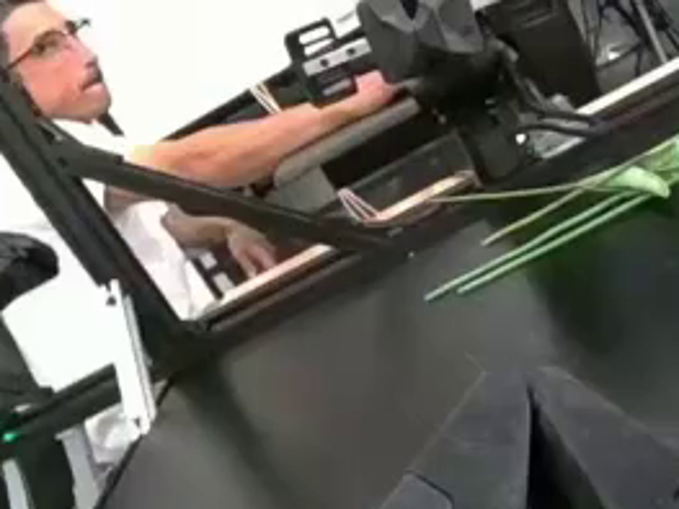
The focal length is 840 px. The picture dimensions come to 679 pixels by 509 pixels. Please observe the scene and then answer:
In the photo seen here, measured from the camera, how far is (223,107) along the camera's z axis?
11.639 feet

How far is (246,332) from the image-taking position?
0.823m

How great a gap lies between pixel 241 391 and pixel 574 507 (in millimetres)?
642

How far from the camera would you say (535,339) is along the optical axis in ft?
1.655

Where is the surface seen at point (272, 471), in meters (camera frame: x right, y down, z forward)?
(-0.041, 0.139, 0.548)

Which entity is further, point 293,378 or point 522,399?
point 293,378

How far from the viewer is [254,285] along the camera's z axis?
890 mm

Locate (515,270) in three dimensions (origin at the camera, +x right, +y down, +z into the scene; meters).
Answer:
(0.132, 0.011, 0.614)

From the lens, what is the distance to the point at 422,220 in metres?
0.782

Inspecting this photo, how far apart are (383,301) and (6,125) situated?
367 mm

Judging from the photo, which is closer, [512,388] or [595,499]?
[595,499]

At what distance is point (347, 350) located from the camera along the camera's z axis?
66.0cm

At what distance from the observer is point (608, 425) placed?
8.3 centimetres

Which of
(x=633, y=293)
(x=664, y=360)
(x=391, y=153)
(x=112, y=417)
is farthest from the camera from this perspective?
(x=391, y=153)

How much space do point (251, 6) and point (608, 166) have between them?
294.1 centimetres

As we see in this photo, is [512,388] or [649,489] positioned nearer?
[649,489]

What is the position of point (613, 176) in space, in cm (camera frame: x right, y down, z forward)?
(21.4, -6.0, 63.3)

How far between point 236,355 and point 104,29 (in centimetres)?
302.8

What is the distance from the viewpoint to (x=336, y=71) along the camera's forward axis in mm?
589

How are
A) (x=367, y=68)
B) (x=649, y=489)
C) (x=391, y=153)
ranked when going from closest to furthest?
(x=649, y=489)
(x=367, y=68)
(x=391, y=153)

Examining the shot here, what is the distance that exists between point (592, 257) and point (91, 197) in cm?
46.8

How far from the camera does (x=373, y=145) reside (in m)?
1.122

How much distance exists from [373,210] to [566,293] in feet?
1.367
